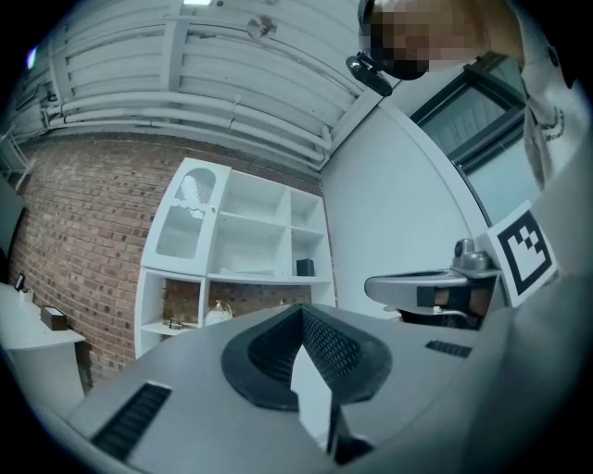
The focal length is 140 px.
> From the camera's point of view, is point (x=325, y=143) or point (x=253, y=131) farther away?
Point (x=325, y=143)
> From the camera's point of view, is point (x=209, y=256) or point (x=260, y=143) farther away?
Point (x=260, y=143)
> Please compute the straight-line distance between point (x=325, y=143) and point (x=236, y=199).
About 1.01m
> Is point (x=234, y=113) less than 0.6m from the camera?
No
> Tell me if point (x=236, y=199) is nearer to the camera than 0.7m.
No
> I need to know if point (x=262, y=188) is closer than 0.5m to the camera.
No
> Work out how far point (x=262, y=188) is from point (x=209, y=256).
About 0.58m
